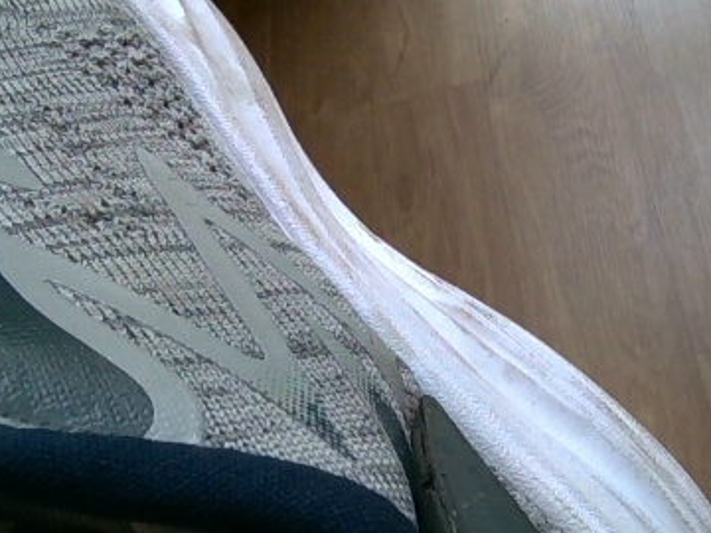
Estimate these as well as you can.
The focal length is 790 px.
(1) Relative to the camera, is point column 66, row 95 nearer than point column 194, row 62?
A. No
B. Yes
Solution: B. Yes
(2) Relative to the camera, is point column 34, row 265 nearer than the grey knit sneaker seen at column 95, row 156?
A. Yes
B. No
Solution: A. Yes
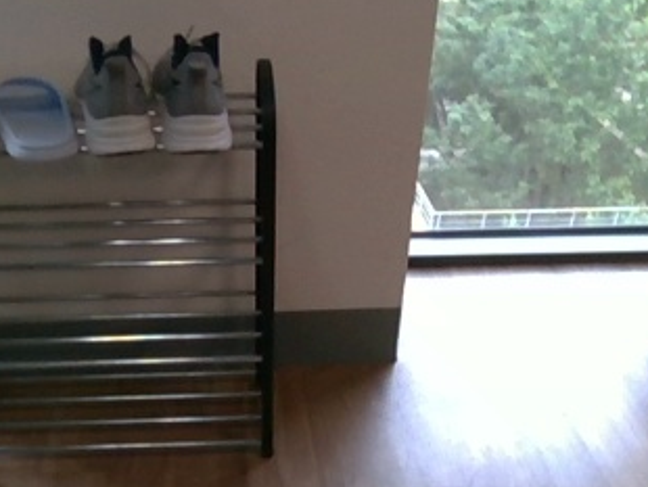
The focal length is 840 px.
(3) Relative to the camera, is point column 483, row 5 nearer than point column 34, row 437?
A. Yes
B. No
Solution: B. No
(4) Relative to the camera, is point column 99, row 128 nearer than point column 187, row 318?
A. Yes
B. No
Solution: A. Yes
